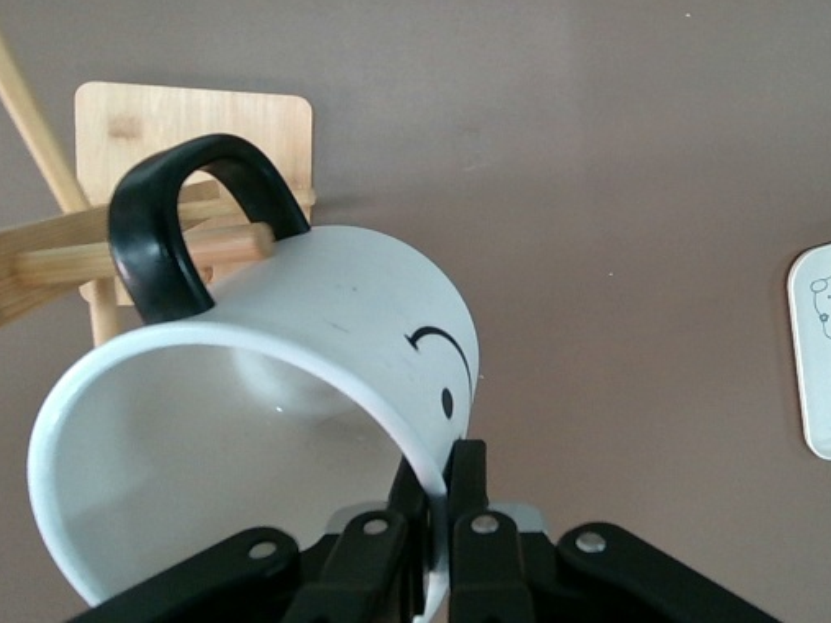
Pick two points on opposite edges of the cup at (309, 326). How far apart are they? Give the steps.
Actual span ≈ 10.5 cm
Opposite edges: (46, 399), (454, 287)
Span in the image = √((454 − 46)² + (399 − 287)²) = 423 px
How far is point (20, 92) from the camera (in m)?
0.233
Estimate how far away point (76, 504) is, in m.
0.155
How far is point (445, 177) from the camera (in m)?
0.514
